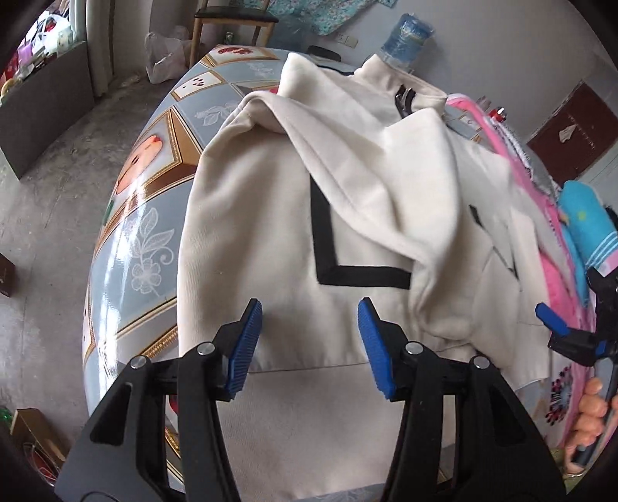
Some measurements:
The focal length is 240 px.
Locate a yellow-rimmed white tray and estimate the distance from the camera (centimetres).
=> yellow-rimmed white tray not visible
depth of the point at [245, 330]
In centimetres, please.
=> 9.3cm
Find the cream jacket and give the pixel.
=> [347, 216]
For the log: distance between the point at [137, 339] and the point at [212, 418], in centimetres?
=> 9.1cm
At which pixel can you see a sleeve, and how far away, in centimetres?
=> [347, 154], 17.7cm
